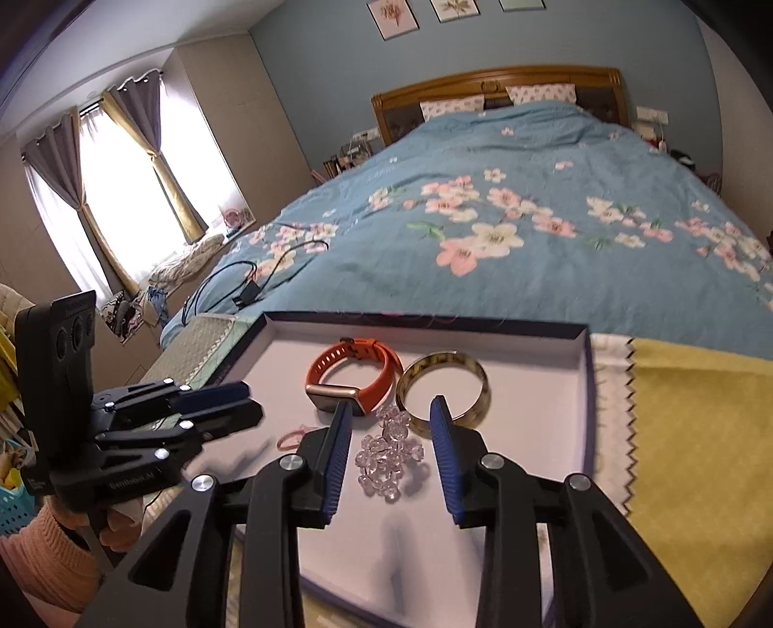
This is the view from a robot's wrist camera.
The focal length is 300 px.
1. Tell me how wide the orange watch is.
roughly 0.066m
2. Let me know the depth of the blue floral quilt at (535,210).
roughly 0.506m
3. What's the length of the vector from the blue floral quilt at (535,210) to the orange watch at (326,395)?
roughly 0.543m
